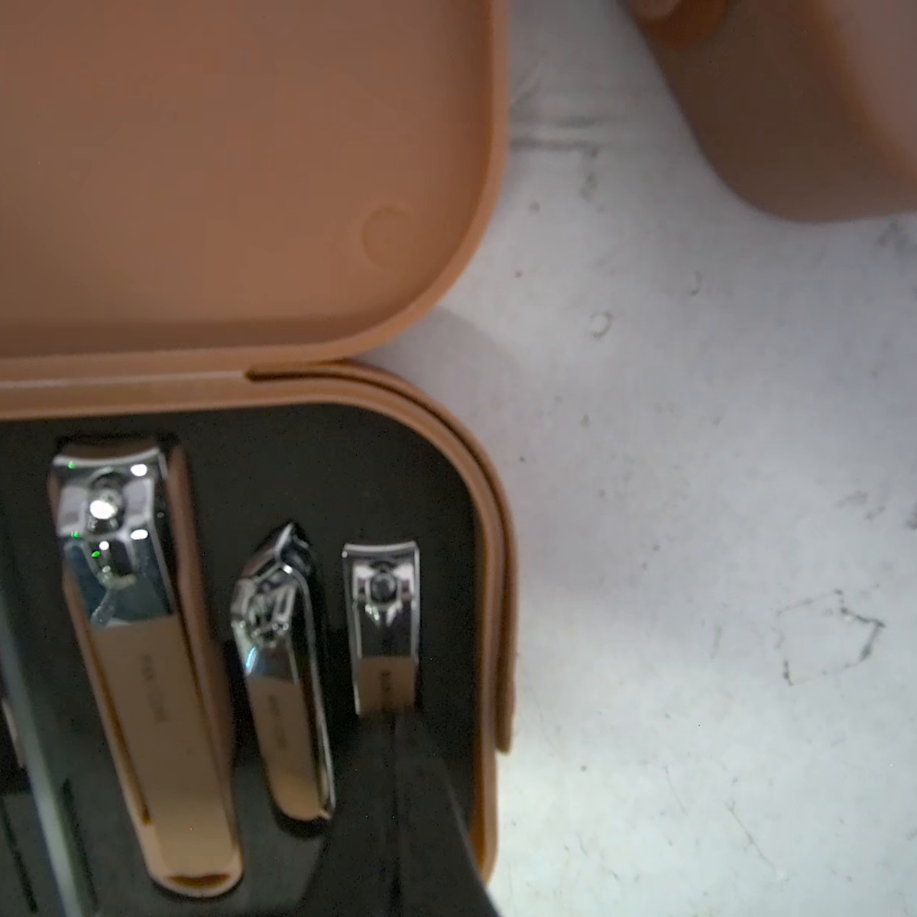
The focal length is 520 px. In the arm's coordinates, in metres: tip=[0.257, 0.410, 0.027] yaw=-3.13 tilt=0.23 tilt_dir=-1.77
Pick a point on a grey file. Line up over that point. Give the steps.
Grey file: at (6, 618)
Spot straight below the gripper: (388, 697)
Gap right in the image: about -0.061 m
Gap up in the image: about 0.029 m
Image right, in the arm's axes = (cos(yaw), sin(yaw)) = (cos(-3.13), sin(-3.13)) = (-1.000, -0.012)
Image up, in the arm's axes = (-sin(yaw), cos(yaw)) = (0.012, -1.000)
Move = gap right * image right + gap up * image up = -0.061 * (-1.000, -0.012) + 0.029 * (0.012, -1.000) = (0.061, -0.028) m
Target = tip + move = (0.257, 0.410) + (0.061, -0.028) = (0.318, 0.382) m
Distance to move = sqrt(0.061^2 + (-0.028)^2) = 0.067 m
Lined up to begin with (within 0.02 m)? 0.067 >= 0.02, so no
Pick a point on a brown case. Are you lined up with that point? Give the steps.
Brown case: at (140, 396)
Spot straight below the gripper: (388, 697)
Gap right in the image: about -0.035 m
Gap up in the image: about 0.061 m
Image right, in the arm's axes = (cos(yaw), sin(yaw)) = (cos(-3.13), sin(-3.13)) = (-1.000, -0.012)
Image up, in the arm's axes = (-sin(yaw), cos(yaw)) = (0.012, -1.000)
Move = gap right * image right + gap up * image up = -0.035 * (-1.000, -0.012) + 0.061 * (0.012, -1.000) = (0.036, -0.061) m
Target = tip + move = (0.257, 0.410) + (0.036, -0.061) = (0.293, 0.349) m
Distance to move = sqrt(0.036^2 + (-0.061)^2) = 0.071 m
Lined up (within 0.02 m)? 0.071 >= 0.02, so no
